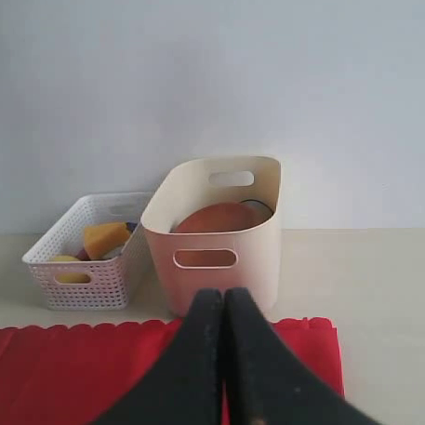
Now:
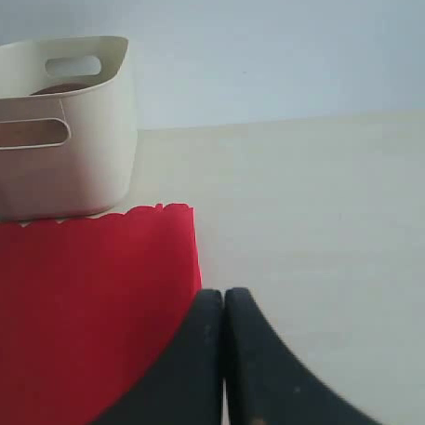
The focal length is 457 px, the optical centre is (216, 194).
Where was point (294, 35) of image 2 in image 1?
out of view
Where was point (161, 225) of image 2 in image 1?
[307, 340]
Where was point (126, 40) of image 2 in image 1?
[278, 163]
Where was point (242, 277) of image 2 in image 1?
[383, 407]
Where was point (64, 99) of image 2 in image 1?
[236, 235]
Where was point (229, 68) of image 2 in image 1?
[368, 182]
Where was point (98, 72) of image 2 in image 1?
[250, 183]
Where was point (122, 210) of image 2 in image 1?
[272, 318]
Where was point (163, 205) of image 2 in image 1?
[308, 319]
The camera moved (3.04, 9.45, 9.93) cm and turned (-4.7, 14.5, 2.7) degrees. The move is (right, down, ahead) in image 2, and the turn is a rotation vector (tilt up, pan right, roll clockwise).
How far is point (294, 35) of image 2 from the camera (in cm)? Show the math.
In image 1: out of view, so can't triangulate
Depth: about 64.4 cm
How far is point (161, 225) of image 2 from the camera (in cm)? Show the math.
In image 1: (307, 340)
Lens distortion: small
Without the rotation = (307, 340) rotated by (4.7, -14.5, -2.7) degrees = (195, 296)
Disparity in y = 296 - 225 = 71 px
Pixels from centre = 296 - 194 = 102 px
Depth = (focal length * move down - pixels from centre * move ahead) / disparity = (457 * 9.45 - 102 * 9.93) / 71 = (4318.65 - 1012.86) / 71 = 3305.79 / 71 = 46.6 cm
